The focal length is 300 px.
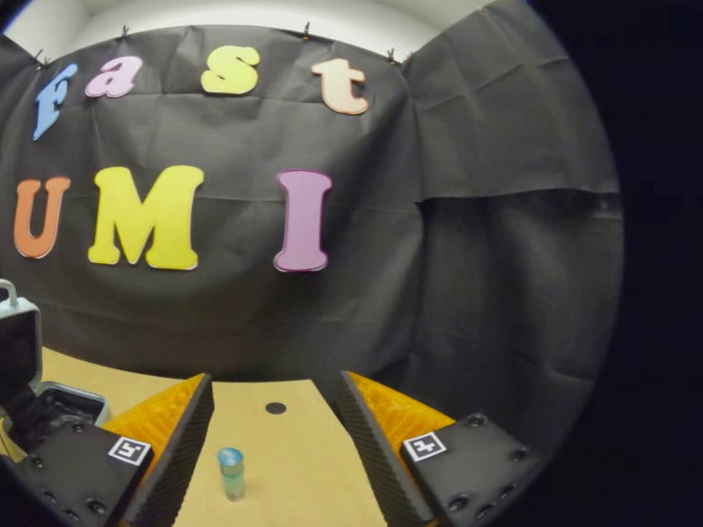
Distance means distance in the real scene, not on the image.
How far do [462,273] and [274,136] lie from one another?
0.779 m

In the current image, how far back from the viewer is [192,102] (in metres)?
0.700

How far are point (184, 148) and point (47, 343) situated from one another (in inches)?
32.89

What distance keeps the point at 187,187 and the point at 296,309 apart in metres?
0.512

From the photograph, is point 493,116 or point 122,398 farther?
point 493,116

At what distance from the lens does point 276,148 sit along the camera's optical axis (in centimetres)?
80.0

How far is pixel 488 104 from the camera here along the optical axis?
0.815 m

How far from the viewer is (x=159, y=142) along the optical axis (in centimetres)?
66.8

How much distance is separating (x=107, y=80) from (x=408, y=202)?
1.164 metres

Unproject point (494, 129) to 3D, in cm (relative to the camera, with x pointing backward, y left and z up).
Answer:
(-82.7, -51.1, 49.0)

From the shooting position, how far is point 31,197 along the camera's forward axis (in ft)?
1.607

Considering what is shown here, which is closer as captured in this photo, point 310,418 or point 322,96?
point 310,418

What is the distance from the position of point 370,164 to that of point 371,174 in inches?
1.52

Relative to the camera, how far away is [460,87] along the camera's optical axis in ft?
2.912

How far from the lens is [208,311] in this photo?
746 millimetres

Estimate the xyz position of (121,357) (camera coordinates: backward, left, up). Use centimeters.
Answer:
(-65.8, 67.0, -32.7)

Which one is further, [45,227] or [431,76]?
[431,76]

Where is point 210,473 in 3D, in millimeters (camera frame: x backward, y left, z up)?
(-376, 224, -451)

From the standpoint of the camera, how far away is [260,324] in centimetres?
82.6

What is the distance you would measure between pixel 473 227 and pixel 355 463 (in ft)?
2.786

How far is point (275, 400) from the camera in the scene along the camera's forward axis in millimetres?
722
